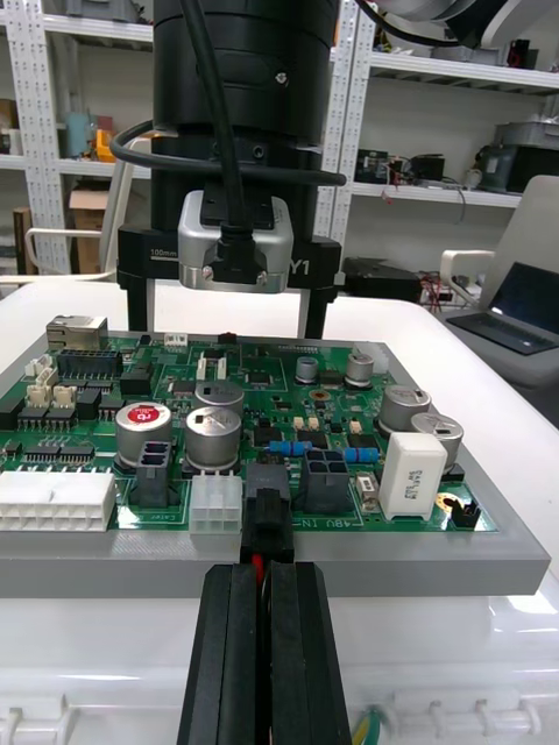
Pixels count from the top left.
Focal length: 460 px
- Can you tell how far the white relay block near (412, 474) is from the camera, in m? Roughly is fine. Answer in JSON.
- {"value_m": 0.13}
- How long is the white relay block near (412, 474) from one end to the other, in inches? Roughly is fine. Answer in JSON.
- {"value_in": 1}
